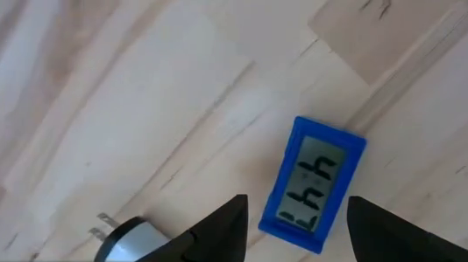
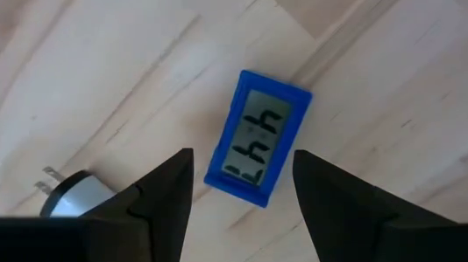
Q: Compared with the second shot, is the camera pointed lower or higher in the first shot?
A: higher
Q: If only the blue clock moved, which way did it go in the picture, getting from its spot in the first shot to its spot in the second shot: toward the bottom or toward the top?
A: toward the top
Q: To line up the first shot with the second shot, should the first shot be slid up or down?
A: up
